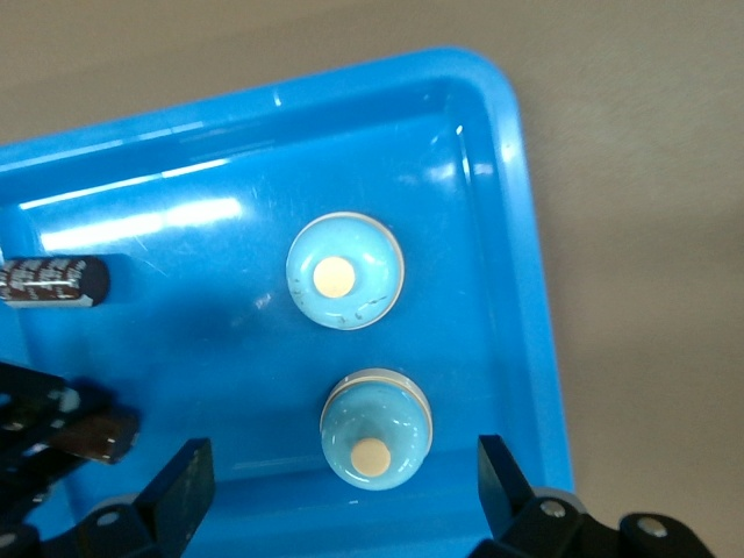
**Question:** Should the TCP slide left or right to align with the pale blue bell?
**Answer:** Right, no doubt.

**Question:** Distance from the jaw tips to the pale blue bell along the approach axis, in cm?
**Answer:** The pale blue bell is 6.1 centimeters ahead.

